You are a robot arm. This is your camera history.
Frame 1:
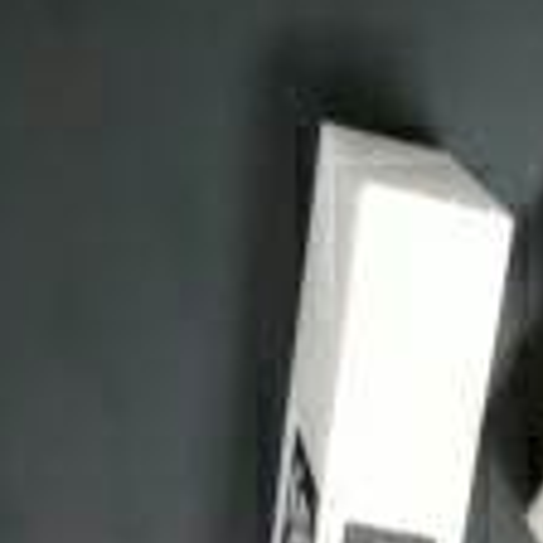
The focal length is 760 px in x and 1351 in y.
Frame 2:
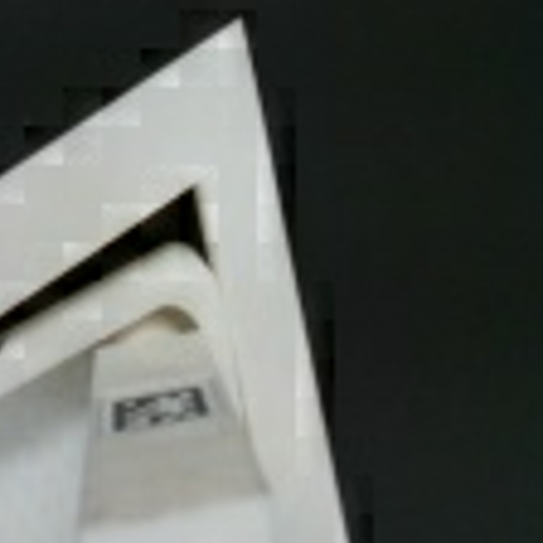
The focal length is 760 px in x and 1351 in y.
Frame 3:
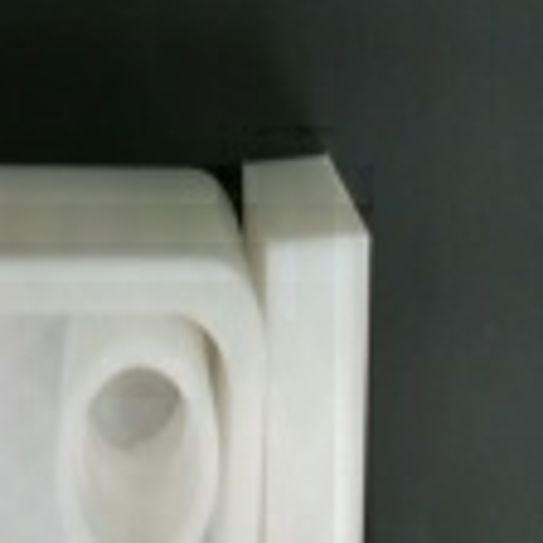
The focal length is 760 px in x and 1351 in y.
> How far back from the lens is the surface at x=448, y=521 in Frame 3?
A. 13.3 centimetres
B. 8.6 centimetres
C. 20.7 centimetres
C
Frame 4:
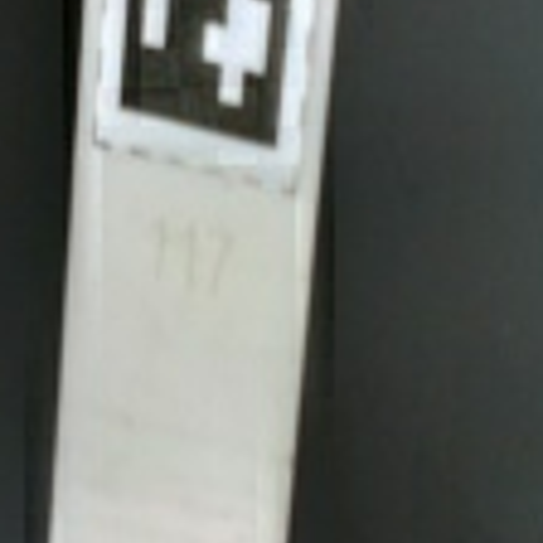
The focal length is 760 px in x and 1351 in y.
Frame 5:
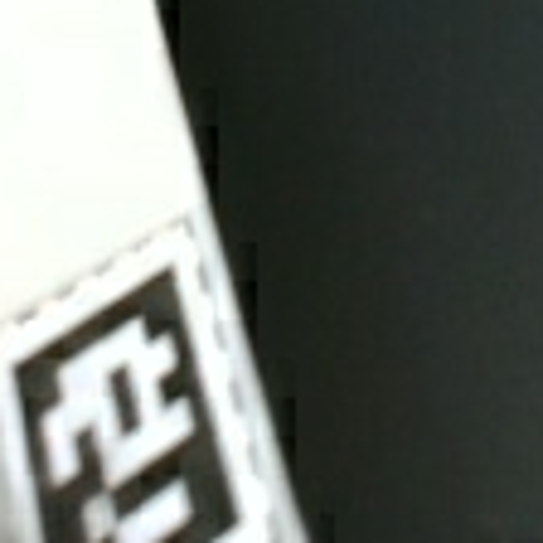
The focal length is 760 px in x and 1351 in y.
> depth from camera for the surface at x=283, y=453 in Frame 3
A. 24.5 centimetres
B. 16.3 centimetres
B
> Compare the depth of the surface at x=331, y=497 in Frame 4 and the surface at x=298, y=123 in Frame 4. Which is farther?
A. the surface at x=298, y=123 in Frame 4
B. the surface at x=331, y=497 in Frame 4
B
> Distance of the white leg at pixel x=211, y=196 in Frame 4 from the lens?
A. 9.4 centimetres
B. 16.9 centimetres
A
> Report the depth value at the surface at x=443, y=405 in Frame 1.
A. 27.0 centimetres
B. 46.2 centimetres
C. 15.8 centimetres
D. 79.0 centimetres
C
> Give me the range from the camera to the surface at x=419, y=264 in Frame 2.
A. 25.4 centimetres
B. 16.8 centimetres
A
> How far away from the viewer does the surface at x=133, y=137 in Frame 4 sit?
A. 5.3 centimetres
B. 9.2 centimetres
B
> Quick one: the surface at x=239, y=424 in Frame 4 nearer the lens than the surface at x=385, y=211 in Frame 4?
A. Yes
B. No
A
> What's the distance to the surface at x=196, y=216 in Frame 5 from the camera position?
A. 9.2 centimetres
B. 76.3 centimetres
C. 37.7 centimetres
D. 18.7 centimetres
A
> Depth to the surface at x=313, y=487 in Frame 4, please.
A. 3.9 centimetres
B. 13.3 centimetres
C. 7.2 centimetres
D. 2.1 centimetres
B
